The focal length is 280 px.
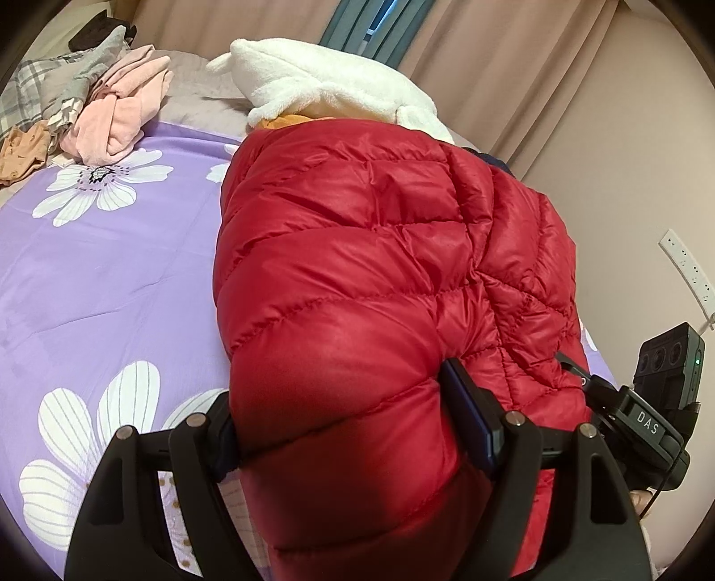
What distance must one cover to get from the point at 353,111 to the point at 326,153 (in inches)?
16.09

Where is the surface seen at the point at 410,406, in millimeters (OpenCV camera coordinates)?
(16, 35, 81)

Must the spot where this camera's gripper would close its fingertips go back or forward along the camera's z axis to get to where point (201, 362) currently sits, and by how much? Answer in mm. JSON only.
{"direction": "forward", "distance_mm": 62}

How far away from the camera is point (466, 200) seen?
126 mm

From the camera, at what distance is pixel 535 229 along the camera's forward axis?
0.136 metres

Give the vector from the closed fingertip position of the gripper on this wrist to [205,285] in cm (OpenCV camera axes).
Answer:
(-15.0, -4.3, 11.1)

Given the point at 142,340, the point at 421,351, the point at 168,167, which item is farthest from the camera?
the point at 168,167

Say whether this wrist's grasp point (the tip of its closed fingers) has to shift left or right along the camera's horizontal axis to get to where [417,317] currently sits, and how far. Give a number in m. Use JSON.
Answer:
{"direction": "right", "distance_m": 0.021}

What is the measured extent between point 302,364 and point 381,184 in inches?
3.22

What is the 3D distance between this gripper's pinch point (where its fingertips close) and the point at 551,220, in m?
0.148

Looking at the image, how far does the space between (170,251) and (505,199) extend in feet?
1.016

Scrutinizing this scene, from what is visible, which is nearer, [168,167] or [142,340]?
[142,340]

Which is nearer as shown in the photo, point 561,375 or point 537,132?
point 561,375

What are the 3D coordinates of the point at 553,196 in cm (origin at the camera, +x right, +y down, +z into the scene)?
(98.9, -49.4, 107.5)

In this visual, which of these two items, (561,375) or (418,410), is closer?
(418,410)

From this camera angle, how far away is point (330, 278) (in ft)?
0.292

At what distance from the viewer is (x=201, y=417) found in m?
0.071

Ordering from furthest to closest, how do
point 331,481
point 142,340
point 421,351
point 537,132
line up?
point 537,132 > point 142,340 > point 421,351 > point 331,481

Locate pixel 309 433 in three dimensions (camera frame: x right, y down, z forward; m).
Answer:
(-0.015, 0.041, 0.073)

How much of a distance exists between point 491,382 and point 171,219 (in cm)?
36.1

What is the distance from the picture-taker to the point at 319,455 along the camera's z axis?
6.9 cm

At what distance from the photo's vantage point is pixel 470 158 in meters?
0.130

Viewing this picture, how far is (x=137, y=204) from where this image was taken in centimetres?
26.3

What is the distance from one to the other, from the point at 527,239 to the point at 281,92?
43.4cm

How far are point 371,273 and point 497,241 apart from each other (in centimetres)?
7.3

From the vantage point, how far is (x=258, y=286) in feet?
0.288

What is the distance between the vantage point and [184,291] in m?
0.226
